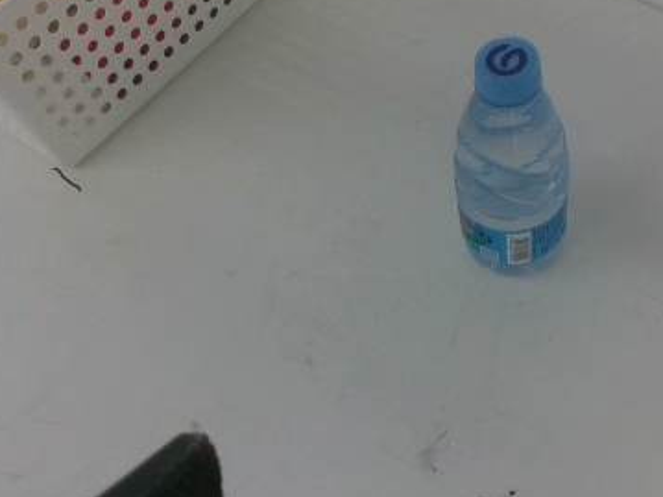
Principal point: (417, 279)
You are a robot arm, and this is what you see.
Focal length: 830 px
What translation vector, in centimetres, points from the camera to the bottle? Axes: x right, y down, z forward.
(4.7, -6.7, 42.4)
